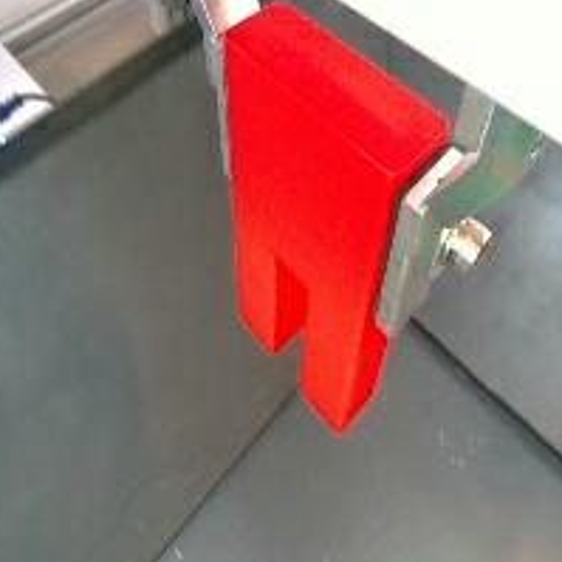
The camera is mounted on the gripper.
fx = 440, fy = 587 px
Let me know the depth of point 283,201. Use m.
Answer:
0.144 m from the camera.
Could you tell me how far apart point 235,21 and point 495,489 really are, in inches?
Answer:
Close to 12.9 in.
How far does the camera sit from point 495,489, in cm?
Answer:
Depth: 33.9 cm.
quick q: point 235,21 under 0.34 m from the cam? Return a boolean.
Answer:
true
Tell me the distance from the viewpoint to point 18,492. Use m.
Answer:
0.262 m, roughly.
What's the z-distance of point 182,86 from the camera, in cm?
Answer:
I'd say 31.2 cm.
